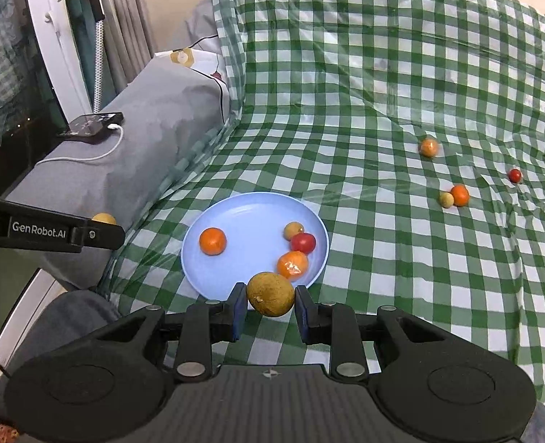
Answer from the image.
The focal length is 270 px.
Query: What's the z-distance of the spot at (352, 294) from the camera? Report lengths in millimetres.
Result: roughly 316 millimetres
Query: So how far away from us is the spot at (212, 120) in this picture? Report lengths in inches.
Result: roughly 22.6 inches
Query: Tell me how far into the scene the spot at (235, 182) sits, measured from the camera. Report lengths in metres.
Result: roughly 0.468 metres
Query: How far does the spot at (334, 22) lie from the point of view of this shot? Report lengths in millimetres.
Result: roughly 511 millimetres
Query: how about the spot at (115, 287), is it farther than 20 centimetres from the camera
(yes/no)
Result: yes
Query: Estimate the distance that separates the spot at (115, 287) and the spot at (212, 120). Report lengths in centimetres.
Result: roughly 41.0 centimetres
